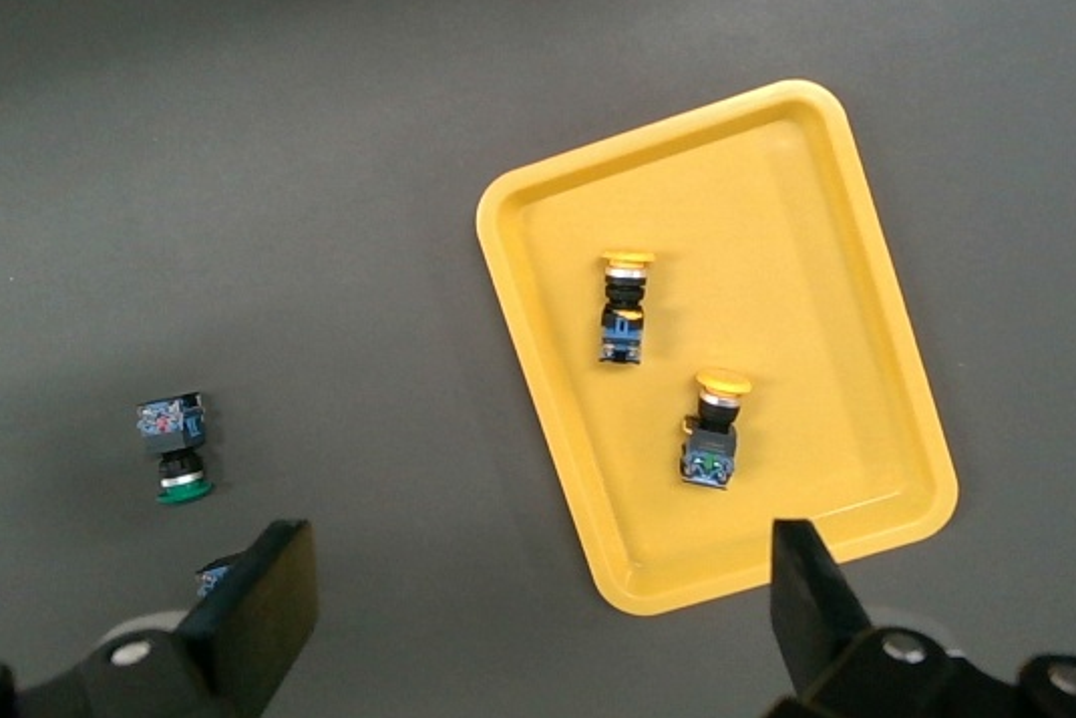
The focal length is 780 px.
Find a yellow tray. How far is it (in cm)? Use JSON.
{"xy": [815, 250], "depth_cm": 56.0}
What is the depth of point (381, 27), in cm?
57.8
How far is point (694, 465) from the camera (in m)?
0.549
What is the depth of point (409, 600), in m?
0.610
